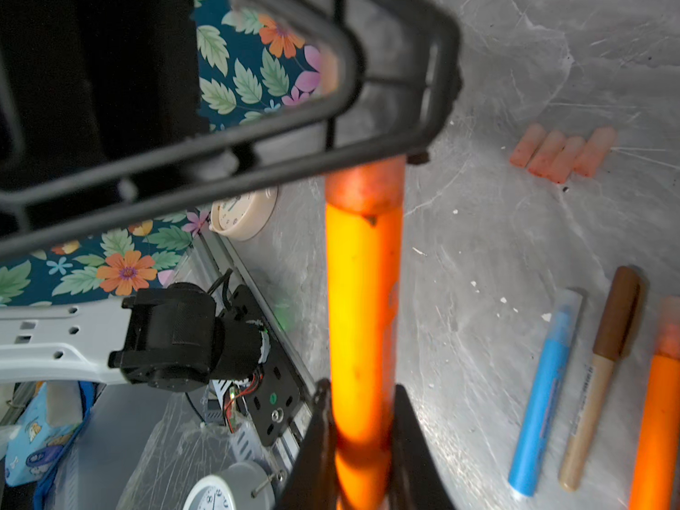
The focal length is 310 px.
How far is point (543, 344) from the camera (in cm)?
22.2
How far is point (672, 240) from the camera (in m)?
0.201
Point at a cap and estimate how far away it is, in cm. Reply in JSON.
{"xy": [627, 288], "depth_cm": 19.8}
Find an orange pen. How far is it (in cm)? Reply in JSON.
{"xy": [667, 385], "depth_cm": 17.4}
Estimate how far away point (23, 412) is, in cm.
55.8
